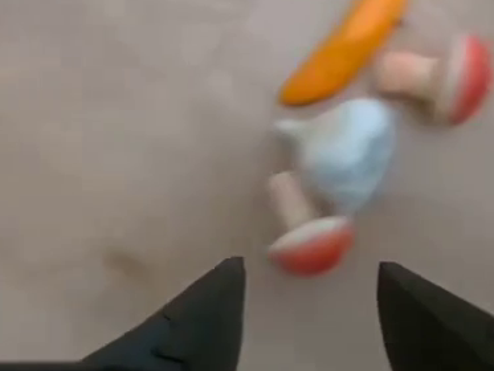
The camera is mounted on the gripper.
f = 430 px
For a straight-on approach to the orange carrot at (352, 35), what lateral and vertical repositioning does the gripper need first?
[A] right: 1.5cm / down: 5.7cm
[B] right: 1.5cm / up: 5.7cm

B

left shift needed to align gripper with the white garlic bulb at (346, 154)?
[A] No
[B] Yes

A

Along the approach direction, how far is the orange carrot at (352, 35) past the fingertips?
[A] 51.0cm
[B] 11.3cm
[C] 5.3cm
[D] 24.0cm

C

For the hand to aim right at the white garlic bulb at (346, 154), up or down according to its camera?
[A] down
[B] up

B

